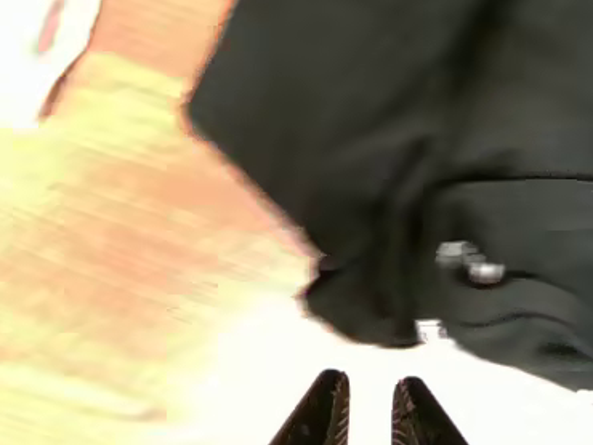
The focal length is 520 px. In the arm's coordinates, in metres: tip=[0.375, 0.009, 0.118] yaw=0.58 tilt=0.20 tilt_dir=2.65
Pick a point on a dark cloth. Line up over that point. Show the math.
Dark cloth: pixel (576, 96)
Going straight down, the gripper lands at: (401, 216)
Error right in the image ≈ 0.062 m
Error up in the image ≈ 0.048 m
Image right, in the arm's axes = (cos(yaw), sin(yaw)) = (cos(0.58), sin(0.58)) = (0.836, 0.548)
Image up, in the arm's axes = (-sin(yaw), cos(yaw)) = (-0.548, 0.836)
Move = error right × image right + error up × image up = 0.062 × (0.836, 0.548) + 0.048 × (-0.548, 0.836) = (0.026, 0.074) m
New position = tip + move = (0.375, 0.009) + (0.026, 0.074) = (0.401, 0.083) m
Length of the move = √(0.026² + 0.074²) = 0.078 m
Lined up before moving (within 0.02 m)? 0.078 ≥ 0.02, so no
